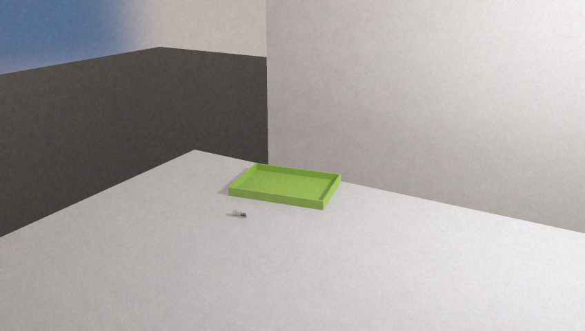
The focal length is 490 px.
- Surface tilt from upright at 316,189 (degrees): 90 degrees
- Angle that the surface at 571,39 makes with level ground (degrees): 90 degrees
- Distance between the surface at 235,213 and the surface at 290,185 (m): 0.14 meters
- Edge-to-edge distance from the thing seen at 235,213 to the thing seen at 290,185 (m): 0.06 meters
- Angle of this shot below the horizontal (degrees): 22 degrees
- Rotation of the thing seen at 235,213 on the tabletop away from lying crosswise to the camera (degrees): 23 degrees
